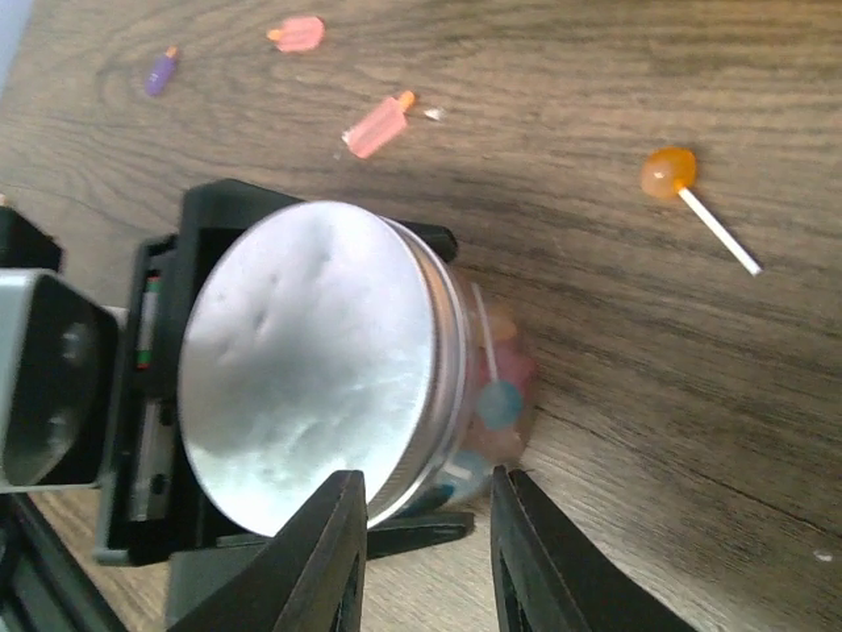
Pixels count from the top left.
Question: If the orange lollipop at pixel [667, 177] were stacked directly on top of the pink popsicle-shaped candy at pixel [384, 124], which way would the orange lollipop at pixel [667, 177] have to shift sideways in the image: right or left?
(A) right
(B) left
Answer: (B)

Question: If the image were flipped only top to bottom, which side of the orange lollipop at pixel [667, 177] would the lid at pixel [311, 356] be on, left or right?
(A) left
(B) right
Answer: (A)

Question: If you crop this photo a little at a time from the bottom edge, which of the lid at pixel [311, 356] or the pink popsicle-shaped candy at pixel [384, 124] gets cut off first?
(A) the lid
(B) the pink popsicle-shaped candy
Answer: (A)

